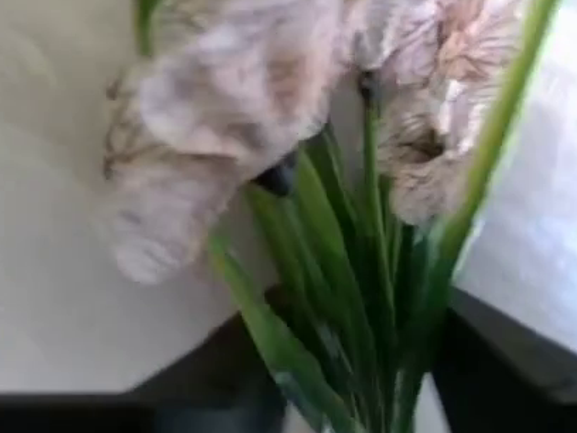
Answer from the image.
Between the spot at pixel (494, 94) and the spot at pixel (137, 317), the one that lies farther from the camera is the spot at pixel (137, 317).
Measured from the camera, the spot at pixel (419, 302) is 8.4 centimetres away.
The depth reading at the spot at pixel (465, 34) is 7.7 centimetres.
